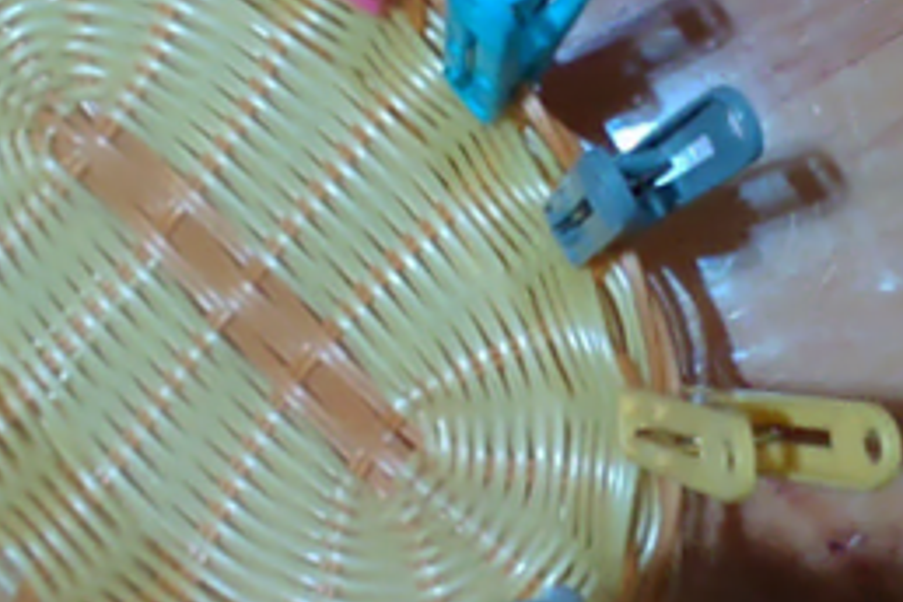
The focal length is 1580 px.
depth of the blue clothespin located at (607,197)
approximately 9 inches

